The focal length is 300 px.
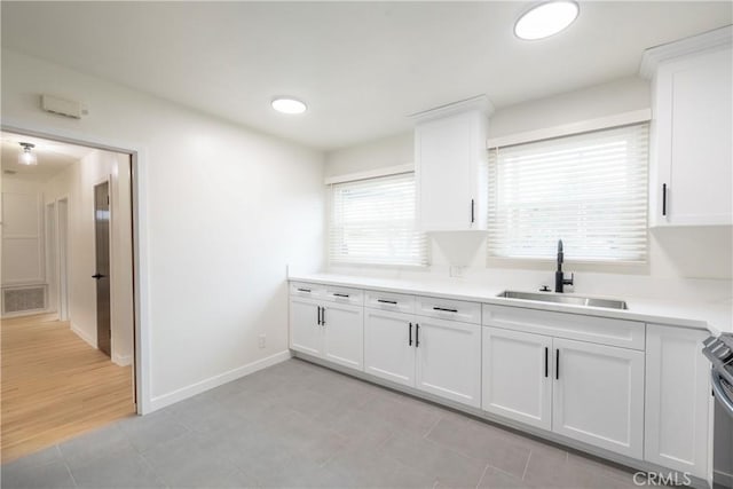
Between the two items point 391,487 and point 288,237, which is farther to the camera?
point 288,237

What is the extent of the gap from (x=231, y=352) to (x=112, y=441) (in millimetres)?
1009

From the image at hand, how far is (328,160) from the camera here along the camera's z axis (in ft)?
12.8

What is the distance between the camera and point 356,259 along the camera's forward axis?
12.1 feet

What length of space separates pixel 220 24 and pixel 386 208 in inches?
88.6

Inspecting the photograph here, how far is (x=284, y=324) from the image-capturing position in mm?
3385

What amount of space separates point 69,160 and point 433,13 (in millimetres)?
5314

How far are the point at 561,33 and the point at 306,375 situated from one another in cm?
328

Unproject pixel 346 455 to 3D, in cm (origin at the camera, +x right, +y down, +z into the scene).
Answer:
(-12, 131, 187)

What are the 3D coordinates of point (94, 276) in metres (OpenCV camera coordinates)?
(-3.32, 0.39, 3.67)

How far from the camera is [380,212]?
3.51 metres

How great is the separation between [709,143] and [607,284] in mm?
1024

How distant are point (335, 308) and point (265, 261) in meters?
0.91

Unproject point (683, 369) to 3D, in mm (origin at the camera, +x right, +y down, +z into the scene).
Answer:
(1637, 645, 1556)

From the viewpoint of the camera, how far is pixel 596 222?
7.48 feet

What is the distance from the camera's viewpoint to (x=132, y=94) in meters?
2.26

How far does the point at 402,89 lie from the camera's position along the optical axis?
2.30 meters

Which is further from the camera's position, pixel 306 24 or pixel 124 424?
pixel 124 424

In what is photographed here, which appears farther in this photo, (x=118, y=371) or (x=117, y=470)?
(x=118, y=371)

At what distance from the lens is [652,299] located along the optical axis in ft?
6.77

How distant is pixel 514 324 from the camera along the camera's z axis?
2027 millimetres

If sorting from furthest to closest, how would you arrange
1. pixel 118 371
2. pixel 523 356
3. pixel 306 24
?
pixel 118 371 → pixel 523 356 → pixel 306 24

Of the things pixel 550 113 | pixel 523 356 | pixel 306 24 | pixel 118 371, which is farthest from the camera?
pixel 118 371
